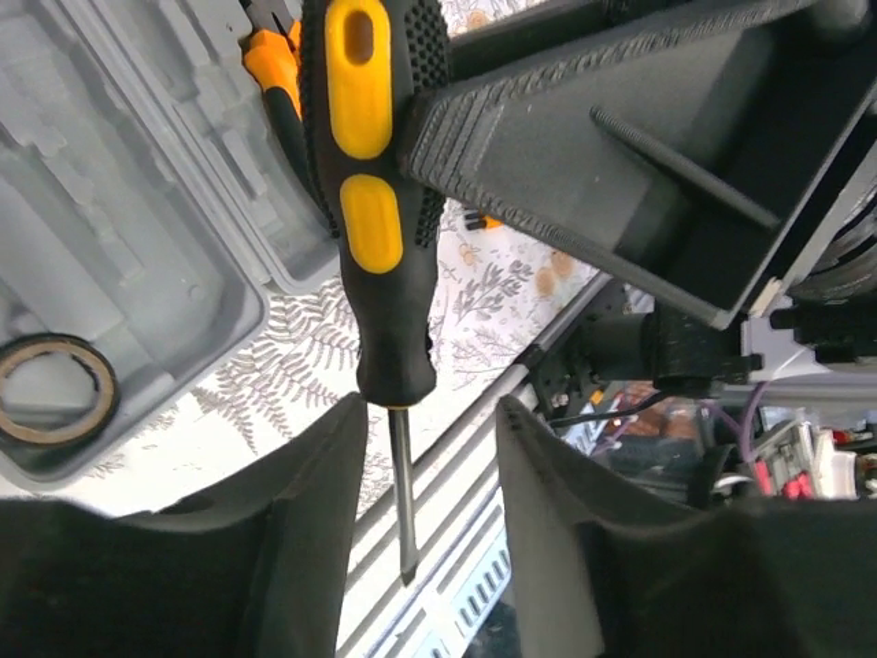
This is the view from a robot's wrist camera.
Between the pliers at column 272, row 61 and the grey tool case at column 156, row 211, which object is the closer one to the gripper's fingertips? grey tool case
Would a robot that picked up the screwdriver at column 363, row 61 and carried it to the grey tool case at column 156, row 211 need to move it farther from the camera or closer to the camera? farther
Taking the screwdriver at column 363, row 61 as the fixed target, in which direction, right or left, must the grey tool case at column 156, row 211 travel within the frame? right
